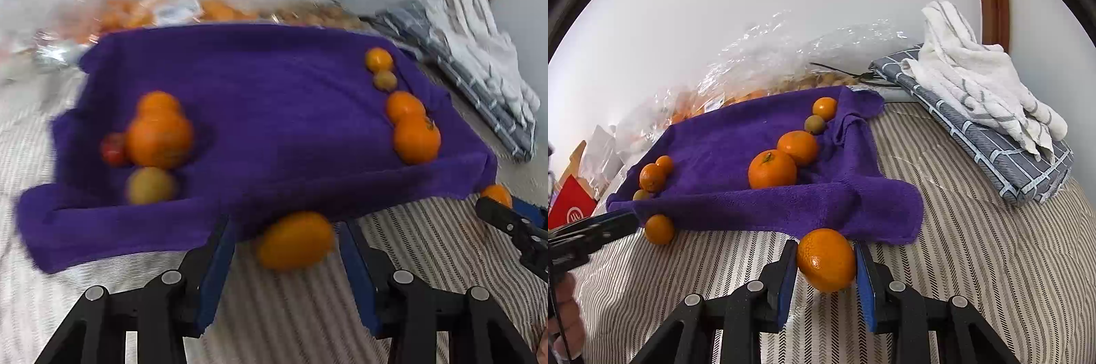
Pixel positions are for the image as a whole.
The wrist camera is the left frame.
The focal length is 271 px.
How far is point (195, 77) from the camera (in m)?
0.23
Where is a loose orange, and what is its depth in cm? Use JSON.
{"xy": [293, 240], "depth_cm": 13.0}
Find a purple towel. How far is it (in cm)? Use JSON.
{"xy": [274, 103], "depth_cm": 22.6}
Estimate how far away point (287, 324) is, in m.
0.12
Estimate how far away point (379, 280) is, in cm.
7.5
